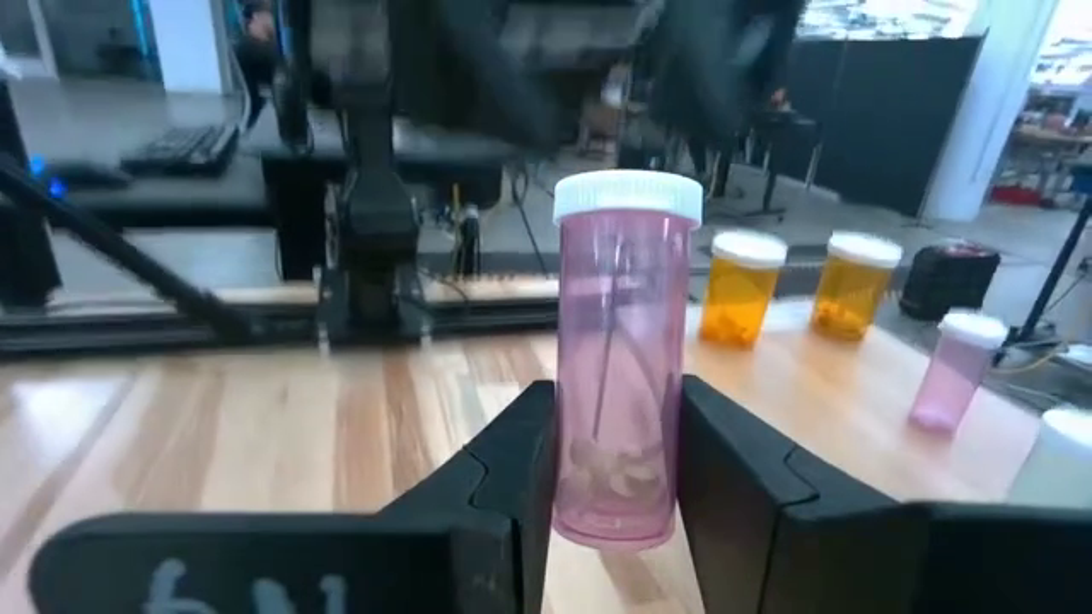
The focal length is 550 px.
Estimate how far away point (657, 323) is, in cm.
9.5
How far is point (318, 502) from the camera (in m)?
0.399
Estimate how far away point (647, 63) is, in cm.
21.0
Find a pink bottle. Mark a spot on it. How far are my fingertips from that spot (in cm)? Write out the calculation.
Where the fingertips would meet: pixel (608, 403), depth ≈ 10.9 cm
Pink bottle: pixel (627, 212), depth ≈ 9.5 cm
Forward = object depth − fingertip depth = 9.5 − 10.9 = -1.4 cm
Right of the fingertips ≈ 0.2 cm
Down from the fingertips ≈ -3.5 cm
Distance = √(forward² + right² + down²) = √((-1.4)² + 0.2² + (-3.5)²) = 3.8 cm
